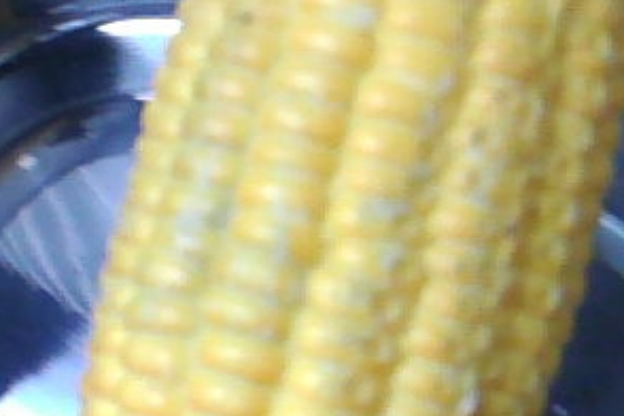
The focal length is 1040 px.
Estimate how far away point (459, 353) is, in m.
0.082
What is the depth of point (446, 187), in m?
0.081
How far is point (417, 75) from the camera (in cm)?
8.1
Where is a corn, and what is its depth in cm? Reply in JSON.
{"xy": [376, 153], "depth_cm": 8.1}
